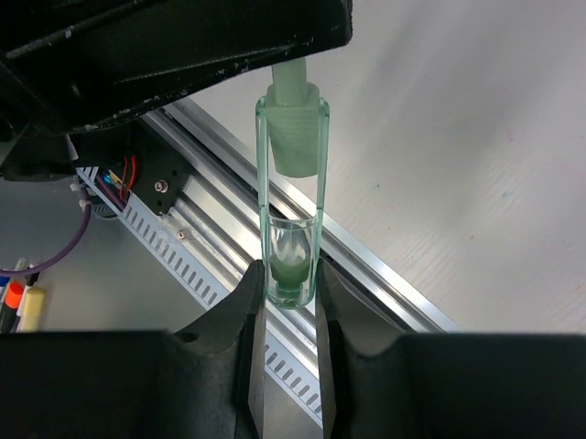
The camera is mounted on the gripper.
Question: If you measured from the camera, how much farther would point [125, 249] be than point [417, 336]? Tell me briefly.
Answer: 39.2 cm farther.

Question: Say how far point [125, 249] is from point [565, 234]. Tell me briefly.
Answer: The distance is about 42.9 cm.

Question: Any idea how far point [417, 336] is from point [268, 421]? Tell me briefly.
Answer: They're about 40.2 cm apart.

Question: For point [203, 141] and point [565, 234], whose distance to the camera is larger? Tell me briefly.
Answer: Point [203, 141], it's more distant.

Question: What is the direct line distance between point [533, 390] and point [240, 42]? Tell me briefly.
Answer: Just about 8.7 cm.

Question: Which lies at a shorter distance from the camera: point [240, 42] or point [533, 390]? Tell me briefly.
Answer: That would be point [533, 390].

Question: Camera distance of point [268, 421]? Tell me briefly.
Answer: Approximately 38.0 cm.

